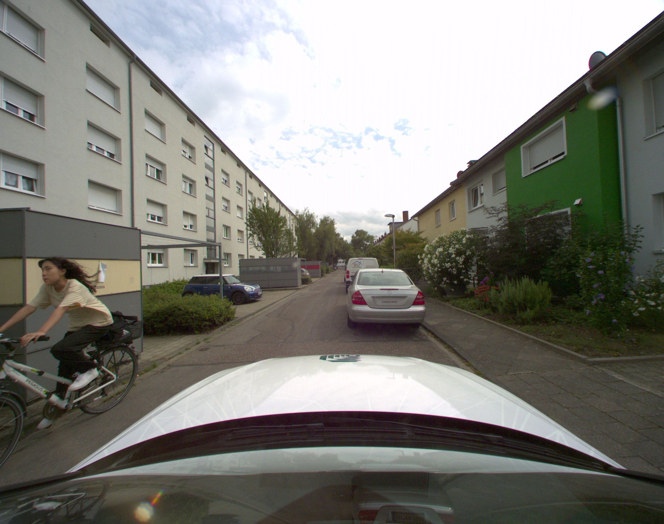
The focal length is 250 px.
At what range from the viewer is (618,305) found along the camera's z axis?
4513 millimetres

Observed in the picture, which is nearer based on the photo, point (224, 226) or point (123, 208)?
point (123, 208)

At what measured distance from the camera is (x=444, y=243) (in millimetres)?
9688

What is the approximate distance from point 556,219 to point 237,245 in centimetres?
2704

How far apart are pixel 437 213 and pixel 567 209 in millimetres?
12191

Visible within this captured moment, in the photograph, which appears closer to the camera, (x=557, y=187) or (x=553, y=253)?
(x=553, y=253)

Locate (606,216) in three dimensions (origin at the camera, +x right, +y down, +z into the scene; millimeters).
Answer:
(6888, -1106, 6348)

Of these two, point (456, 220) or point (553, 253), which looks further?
point (456, 220)

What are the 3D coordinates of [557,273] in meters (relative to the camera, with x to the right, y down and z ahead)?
(5.10, 0.28, 5.73)

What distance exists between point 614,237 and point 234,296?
492 inches

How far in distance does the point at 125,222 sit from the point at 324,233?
36.9 metres

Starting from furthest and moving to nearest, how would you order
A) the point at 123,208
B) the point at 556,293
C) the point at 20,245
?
1. the point at 123,208
2. the point at 556,293
3. the point at 20,245

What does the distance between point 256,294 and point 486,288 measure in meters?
9.46

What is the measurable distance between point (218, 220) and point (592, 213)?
25107mm

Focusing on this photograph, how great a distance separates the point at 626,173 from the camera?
20.4ft

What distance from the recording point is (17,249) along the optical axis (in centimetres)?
295

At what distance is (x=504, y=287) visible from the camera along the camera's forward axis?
5.71 m

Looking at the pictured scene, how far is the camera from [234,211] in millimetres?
27477

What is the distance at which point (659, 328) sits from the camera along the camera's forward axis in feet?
14.4

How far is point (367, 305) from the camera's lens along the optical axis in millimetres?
5288

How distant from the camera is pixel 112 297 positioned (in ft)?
9.09

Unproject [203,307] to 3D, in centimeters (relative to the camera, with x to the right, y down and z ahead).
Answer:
(-340, 119, 631)

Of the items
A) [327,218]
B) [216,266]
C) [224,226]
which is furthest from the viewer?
[327,218]
